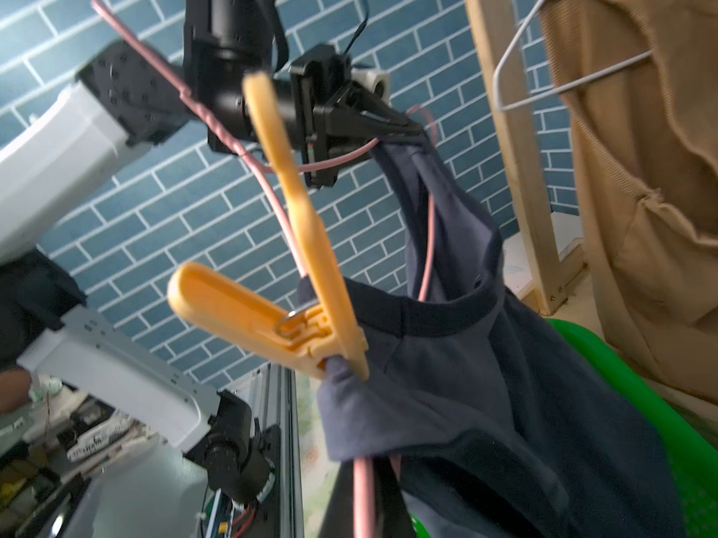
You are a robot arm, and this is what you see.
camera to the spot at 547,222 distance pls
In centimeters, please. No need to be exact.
Around 42 cm.
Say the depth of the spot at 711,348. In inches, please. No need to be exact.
Around 12 in.
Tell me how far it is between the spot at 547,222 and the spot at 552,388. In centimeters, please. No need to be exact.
Around 25 cm.
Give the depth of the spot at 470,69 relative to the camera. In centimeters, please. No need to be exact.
Around 65 cm.
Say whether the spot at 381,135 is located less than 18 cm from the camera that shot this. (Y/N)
N.
